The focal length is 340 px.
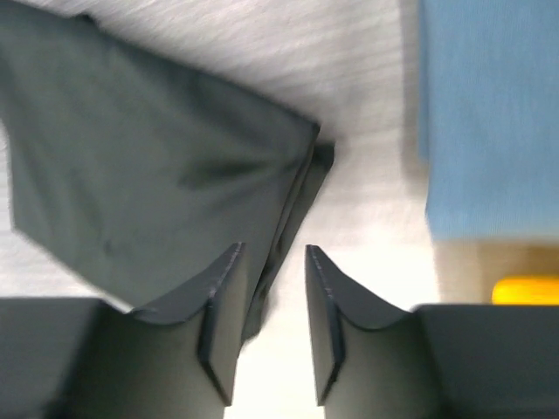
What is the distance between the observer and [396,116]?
184mm

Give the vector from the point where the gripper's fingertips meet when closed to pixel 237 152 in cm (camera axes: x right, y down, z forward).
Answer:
(-2.1, -4.9, 3.9)

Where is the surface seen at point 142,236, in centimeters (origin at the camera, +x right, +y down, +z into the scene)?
(-10.2, 2.0, 25.1)

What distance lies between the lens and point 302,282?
0.235 meters

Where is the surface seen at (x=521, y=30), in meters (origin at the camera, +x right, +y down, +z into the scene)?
(0.078, -0.058, 0.111)

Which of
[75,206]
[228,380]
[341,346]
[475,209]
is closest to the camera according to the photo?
[341,346]

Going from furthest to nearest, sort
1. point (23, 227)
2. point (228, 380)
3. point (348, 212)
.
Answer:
point (23, 227) → point (348, 212) → point (228, 380)

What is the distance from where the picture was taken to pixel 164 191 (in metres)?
0.229

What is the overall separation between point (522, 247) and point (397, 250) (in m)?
0.063

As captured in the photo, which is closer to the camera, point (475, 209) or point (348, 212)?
point (475, 209)

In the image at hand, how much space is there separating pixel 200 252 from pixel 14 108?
0.552ft

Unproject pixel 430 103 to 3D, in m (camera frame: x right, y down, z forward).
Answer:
(0.060, -0.042, 0.136)

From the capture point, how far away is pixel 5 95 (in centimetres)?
23.8

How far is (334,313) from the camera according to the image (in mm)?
75

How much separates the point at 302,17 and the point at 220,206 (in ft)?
0.392

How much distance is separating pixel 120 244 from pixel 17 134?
110mm

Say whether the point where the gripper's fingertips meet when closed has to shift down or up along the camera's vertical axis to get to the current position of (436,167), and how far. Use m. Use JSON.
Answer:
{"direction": "up", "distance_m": 0.035}

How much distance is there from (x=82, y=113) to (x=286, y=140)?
14.6 cm

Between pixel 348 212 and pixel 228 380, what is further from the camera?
pixel 348 212

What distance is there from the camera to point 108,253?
0.270 m

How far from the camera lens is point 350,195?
20.6 cm

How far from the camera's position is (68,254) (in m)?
0.283

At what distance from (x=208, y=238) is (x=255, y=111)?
0.096m

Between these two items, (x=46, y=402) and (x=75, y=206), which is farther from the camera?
(x=75, y=206)

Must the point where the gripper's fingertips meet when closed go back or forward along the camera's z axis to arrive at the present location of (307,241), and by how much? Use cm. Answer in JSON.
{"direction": "forward", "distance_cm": 7.6}

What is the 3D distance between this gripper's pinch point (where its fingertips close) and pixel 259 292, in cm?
9.6

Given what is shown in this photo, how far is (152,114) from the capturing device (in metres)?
0.202
